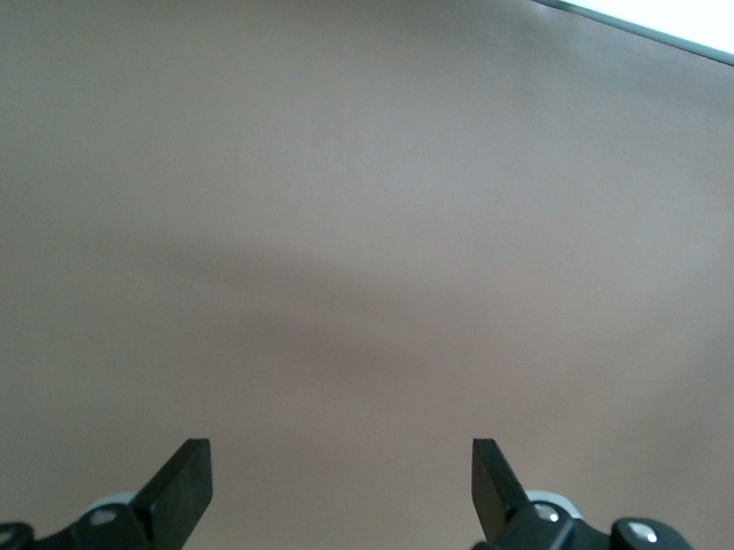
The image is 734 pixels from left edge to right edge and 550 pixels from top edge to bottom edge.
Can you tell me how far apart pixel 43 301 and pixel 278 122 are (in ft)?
1.081

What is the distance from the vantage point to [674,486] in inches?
22.42

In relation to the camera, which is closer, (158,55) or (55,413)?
(158,55)

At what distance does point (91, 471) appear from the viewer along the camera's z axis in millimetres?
524

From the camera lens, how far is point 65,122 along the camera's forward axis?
18.23 inches

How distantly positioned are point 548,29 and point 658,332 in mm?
375

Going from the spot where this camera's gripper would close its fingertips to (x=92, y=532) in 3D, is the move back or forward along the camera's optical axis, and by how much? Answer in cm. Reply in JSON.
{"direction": "back", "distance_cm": 6.6}

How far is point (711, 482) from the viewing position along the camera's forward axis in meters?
0.571

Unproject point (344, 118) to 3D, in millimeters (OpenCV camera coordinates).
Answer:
(-28, -174, 478)

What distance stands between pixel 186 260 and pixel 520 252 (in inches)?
14.87

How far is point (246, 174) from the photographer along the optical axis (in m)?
0.482

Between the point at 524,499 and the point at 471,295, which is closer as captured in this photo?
the point at 524,499

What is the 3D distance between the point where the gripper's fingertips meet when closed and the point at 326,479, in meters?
0.424

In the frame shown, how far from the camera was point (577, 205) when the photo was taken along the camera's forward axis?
506 millimetres

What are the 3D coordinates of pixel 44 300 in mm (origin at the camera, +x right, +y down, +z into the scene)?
(-363, 23, 490)

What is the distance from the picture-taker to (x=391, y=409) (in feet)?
1.753

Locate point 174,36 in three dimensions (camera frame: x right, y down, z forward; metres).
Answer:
(-0.202, -0.253, 0.456)

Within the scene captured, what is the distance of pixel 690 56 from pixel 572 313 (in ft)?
1.016

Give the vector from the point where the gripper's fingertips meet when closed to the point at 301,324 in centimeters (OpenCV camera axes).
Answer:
(-7.0, -1.1, 34.9)

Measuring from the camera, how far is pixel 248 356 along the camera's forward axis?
515 millimetres

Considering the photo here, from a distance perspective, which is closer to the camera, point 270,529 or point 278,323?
point 278,323

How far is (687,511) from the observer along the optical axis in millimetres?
576

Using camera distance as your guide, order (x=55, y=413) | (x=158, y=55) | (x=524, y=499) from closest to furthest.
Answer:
(x=524, y=499)
(x=158, y=55)
(x=55, y=413)

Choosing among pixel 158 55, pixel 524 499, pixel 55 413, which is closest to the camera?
pixel 524 499

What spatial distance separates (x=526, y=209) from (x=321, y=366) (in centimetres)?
29.8

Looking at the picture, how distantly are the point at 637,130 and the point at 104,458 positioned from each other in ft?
2.377

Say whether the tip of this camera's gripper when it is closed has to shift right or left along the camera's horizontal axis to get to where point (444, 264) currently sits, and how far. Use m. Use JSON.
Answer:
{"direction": "right", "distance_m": 0.095}
